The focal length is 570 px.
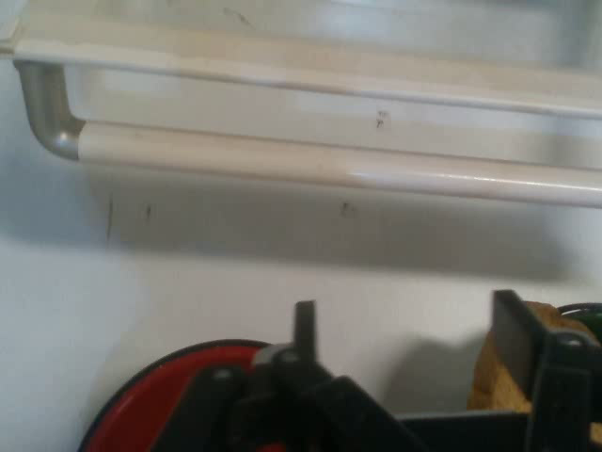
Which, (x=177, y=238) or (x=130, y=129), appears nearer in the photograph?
(x=130, y=129)

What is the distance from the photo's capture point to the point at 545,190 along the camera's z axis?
0.272m

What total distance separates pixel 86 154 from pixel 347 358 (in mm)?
211

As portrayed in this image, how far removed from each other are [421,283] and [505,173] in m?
0.136

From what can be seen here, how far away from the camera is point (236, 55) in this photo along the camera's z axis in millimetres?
237

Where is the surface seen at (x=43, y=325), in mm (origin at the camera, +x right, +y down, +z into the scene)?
(-158, 62, 353)

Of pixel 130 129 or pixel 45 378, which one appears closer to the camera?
pixel 130 129

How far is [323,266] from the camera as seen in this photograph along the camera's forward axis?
0.383 m

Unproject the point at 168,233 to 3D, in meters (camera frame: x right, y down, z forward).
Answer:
(-0.087, 0.005, 0.372)

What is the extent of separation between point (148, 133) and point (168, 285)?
0.139m

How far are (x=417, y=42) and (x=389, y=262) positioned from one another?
0.158 metres

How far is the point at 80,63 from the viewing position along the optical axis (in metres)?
0.228

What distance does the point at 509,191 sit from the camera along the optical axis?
0.272 m

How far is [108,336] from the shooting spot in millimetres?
356

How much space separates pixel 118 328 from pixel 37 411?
6.6 centimetres

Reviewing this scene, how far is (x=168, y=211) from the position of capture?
0.375 metres

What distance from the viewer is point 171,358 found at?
1.115 feet

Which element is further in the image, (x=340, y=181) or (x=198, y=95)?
(x=198, y=95)

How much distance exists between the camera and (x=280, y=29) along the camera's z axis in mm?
394

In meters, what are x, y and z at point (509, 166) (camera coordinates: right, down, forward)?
(0.099, -0.028, 0.272)

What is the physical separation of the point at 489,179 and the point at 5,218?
29.0cm
